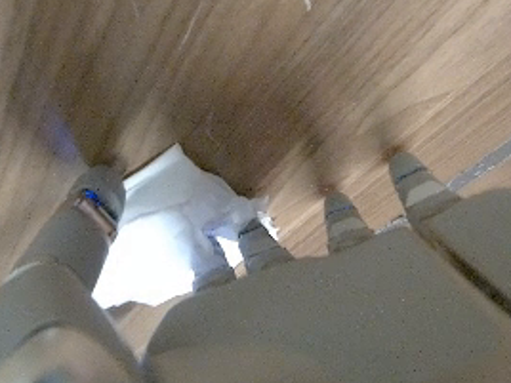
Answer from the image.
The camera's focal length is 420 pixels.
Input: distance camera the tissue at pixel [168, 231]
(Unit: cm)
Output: 16.1 centimeters
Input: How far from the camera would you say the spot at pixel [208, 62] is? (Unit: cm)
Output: 12.5 centimeters
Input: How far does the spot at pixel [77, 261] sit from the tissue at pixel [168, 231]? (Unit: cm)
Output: 6.4 centimeters
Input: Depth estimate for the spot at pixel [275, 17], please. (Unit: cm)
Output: 12.0 centimeters
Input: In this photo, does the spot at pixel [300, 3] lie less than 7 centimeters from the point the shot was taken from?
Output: no
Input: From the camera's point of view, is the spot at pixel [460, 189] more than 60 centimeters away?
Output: no
